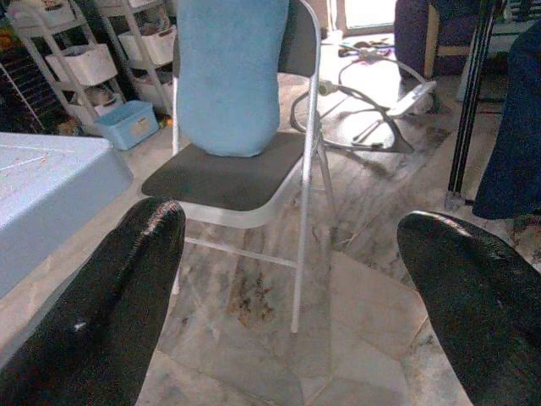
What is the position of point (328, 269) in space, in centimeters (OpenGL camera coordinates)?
(16.5, -20.6, -104.9)

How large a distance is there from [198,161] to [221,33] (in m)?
0.308

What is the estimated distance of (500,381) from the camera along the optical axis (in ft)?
0.217

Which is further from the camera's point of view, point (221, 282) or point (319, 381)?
point (221, 282)

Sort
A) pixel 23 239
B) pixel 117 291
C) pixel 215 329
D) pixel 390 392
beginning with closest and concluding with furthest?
pixel 117 291 < pixel 23 239 < pixel 390 392 < pixel 215 329

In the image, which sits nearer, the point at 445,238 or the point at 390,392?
the point at 445,238

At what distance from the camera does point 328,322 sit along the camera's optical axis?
36.13 inches

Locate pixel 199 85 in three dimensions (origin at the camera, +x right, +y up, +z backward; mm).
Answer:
(-176, 272, -812)

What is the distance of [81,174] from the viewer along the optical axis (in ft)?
0.922

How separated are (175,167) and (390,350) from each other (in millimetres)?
702

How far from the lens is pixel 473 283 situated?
72 millimetres

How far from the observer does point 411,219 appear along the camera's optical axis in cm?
9.5

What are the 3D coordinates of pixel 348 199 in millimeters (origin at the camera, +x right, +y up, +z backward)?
(278, 8, -1284)

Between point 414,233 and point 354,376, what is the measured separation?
33.03 inches

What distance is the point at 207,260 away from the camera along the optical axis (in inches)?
46.00

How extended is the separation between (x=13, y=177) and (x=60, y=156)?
0.039 metres

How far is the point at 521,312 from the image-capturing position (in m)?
0.061

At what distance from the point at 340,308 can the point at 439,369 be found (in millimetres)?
269

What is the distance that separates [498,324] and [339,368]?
0.861m

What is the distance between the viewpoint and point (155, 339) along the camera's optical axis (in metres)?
0.083

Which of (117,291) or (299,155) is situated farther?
(299,155)

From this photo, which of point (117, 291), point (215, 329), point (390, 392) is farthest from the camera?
point (215, 329)

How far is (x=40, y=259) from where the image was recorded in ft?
0.844
